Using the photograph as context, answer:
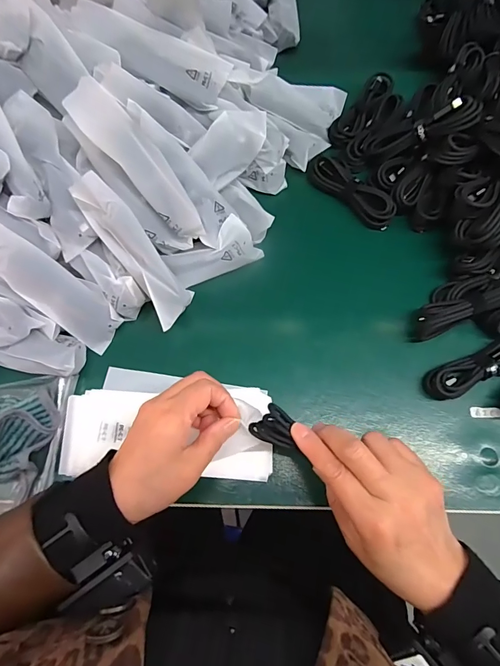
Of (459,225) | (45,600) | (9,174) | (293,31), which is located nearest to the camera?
(45,600)

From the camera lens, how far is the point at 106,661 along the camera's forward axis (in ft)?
0.605

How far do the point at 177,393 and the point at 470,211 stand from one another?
12.80 inches

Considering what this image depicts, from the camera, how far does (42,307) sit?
37.2 cm

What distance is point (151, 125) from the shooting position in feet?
1.158

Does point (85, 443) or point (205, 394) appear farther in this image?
point (85, 443)

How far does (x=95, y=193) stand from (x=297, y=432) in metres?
0.267

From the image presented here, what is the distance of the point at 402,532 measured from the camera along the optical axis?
0.830 feet

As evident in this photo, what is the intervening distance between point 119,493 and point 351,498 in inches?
6.24

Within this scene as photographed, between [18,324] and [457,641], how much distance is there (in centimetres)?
43.5

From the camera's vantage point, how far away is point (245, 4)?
47.7 centimetres

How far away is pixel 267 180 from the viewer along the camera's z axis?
43.6 cm

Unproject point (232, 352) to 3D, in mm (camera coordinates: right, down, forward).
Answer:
(-20, 22, 441)

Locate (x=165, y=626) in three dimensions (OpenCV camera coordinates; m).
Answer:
(-0.046, 0.159, 0.209)

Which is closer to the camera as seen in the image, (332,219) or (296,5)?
(332,219)

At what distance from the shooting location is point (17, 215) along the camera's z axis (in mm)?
358

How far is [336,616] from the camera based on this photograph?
0.746 feet

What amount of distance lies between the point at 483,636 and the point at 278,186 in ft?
1.409

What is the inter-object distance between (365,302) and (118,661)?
35.9 centimetres

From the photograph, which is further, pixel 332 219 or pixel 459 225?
pixel 332 219

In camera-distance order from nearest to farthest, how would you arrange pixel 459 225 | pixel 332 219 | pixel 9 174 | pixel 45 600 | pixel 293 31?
pixel 45 600 < pixel 9 174 < pixel 459 225 < pixel 332 219 < pixel 293 31

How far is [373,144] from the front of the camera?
0.434 m

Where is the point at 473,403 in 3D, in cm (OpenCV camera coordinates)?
(21.3, 6.7, 36.7)
